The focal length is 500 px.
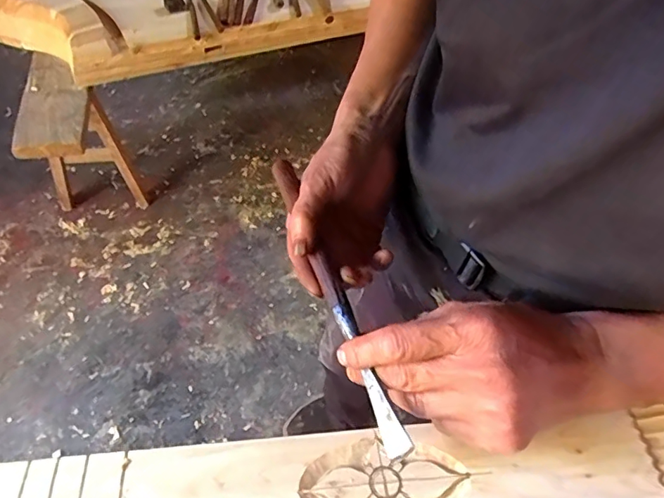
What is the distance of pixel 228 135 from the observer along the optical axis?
2024mm

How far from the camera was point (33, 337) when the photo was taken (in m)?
1.38

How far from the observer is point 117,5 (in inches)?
54.88

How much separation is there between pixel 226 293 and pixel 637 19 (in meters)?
1.41

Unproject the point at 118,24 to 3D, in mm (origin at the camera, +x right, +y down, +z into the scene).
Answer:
(-594, -623, 1342)

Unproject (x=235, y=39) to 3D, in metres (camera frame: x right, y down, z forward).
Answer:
(-0.280, -0.604, 1.410)

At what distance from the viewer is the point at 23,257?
1543mm

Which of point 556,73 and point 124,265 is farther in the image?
point 124,265

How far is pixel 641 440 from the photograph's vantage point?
324 mm

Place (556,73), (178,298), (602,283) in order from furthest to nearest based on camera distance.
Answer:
(178,298) → (602,283) → (556,73)

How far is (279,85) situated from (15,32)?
1.13 meters

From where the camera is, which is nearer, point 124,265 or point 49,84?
point 49,84

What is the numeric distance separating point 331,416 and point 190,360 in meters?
0.44

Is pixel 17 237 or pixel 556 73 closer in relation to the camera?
pixel 556 73

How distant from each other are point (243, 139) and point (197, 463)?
183.4cm

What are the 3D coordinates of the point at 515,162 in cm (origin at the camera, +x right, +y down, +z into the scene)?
(10.5, -5.0, 29.2)

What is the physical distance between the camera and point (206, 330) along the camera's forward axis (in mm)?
1443

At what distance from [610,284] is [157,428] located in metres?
1.23

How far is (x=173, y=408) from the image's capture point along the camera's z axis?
130.3 centimetres

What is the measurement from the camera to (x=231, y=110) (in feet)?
6.98

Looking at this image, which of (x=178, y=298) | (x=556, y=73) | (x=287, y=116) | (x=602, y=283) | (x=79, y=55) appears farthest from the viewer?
(x=287, y=116)

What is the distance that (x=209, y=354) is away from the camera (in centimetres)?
140.4

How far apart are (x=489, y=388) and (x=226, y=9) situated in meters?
1.49
